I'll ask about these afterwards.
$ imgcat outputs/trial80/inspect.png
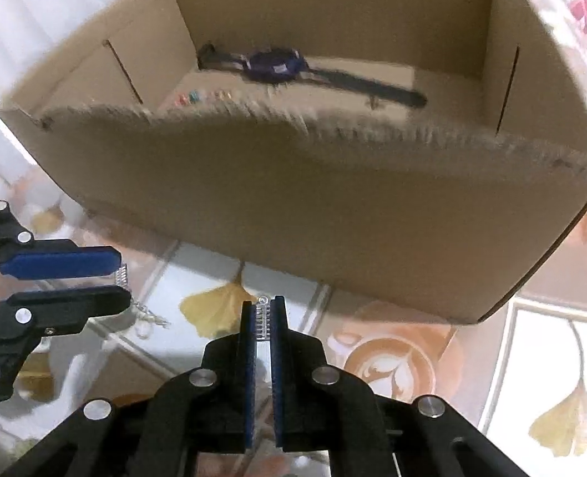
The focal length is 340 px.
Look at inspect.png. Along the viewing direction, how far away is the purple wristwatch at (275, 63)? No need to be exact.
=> 27 cm
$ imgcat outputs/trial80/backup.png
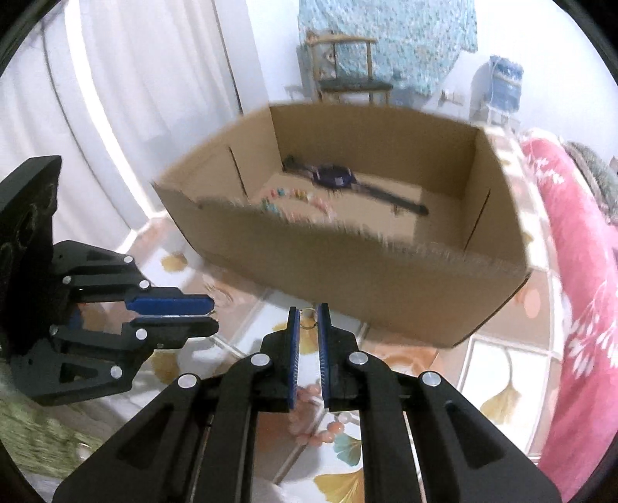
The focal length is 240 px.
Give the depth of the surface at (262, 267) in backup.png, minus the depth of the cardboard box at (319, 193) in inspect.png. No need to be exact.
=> 9 cm
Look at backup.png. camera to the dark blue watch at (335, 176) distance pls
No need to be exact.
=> 31 cm
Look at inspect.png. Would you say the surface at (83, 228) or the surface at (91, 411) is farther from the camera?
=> The surface at (83, 228)
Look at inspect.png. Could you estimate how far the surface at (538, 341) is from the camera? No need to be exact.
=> 13 cm
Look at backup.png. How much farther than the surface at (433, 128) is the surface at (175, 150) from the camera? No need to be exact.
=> 95 cm
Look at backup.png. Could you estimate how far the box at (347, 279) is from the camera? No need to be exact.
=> 15 cm
